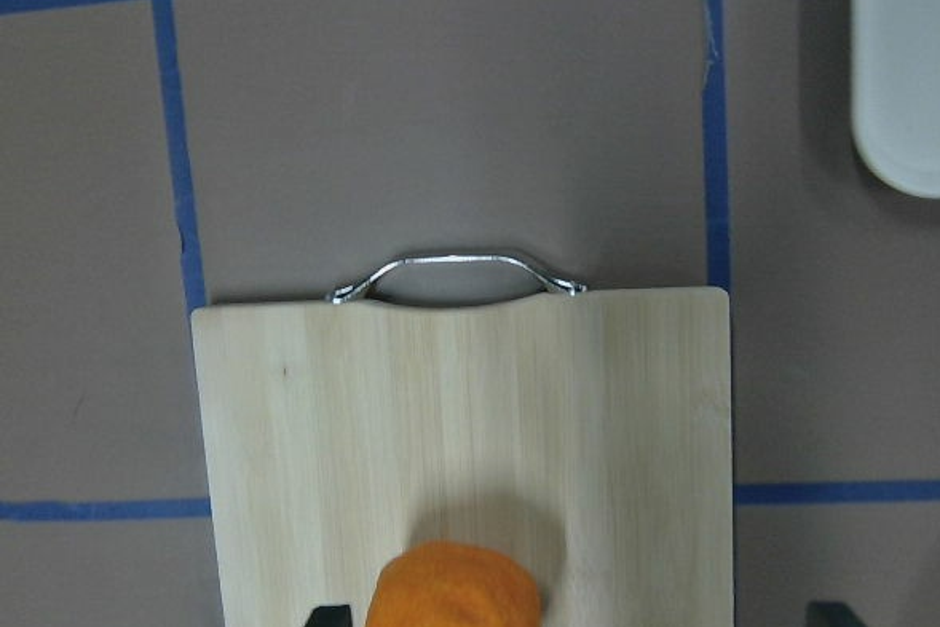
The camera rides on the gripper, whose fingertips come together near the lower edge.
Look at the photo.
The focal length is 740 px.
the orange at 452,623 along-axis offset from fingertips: 0.114 m
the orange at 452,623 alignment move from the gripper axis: left by 0.036 m, then down by 0.055 m
